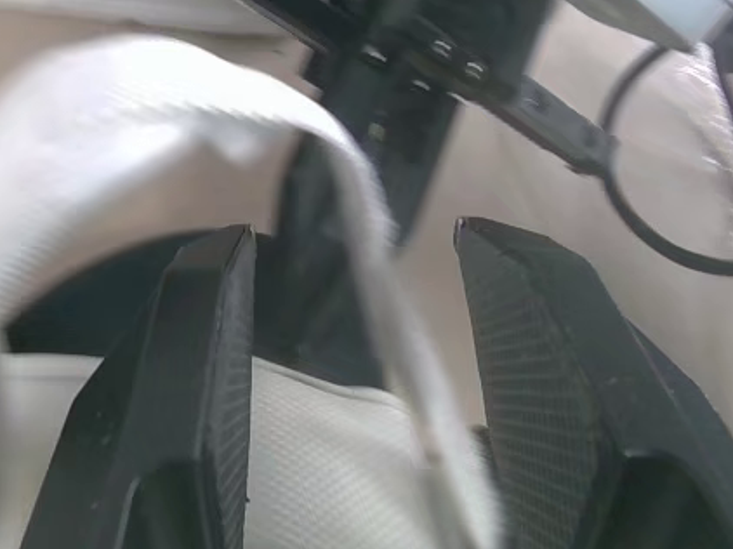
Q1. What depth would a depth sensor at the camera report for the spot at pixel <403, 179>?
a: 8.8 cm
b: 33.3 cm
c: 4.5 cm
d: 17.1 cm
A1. d

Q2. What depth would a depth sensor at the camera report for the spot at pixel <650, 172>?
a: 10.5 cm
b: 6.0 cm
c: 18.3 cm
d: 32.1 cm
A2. d

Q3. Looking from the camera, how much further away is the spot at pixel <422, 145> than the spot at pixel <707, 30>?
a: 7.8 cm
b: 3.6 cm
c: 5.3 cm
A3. c

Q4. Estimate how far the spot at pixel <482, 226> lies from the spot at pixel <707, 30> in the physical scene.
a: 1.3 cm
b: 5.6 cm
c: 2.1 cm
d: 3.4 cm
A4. b

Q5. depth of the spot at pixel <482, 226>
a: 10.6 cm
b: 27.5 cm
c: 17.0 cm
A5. a

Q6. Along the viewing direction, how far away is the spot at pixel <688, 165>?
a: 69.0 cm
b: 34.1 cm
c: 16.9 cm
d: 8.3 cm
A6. b

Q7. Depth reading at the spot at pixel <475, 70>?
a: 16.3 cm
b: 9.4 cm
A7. a

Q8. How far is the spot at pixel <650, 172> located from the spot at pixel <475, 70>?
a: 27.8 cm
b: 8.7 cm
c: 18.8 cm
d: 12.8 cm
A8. c

